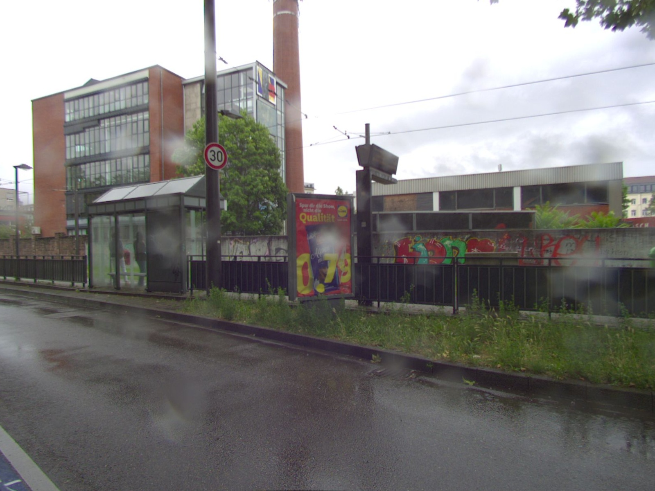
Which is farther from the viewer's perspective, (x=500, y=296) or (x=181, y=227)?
(x=181, y=227)

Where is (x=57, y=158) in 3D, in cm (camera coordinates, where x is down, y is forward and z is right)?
(-912, 4253, -2921)

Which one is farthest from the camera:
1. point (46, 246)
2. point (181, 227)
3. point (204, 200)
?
point (46, 246)

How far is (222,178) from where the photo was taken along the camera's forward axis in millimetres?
30974

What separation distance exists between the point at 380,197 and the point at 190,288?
1647cm

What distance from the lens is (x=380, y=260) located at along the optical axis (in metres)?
7.91

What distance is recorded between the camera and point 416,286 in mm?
6937

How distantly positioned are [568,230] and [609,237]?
4.71 ft

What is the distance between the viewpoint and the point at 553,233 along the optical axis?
52.6 ft

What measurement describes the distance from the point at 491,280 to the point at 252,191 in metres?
26.4

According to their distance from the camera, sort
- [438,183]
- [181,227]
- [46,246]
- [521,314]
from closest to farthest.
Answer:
[521,314], [181,227], [438,183], [46,246]

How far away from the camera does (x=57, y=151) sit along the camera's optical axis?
42524 mm

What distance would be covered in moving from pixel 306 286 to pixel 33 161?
165 feet

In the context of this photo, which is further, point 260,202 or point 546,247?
point 260,202

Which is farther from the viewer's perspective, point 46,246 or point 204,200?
point 46,246

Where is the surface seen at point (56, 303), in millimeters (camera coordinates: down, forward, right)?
(1685, 11645, -8032)

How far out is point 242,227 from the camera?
31944mm

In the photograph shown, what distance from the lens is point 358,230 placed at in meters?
8.16

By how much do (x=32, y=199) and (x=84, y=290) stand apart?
41.5 metres

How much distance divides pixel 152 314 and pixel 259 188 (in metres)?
22.7

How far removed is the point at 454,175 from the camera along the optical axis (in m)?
22.9

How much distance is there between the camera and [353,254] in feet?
25.2

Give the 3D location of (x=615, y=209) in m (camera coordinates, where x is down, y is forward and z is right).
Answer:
(-1.39, 16.77, 11.28)
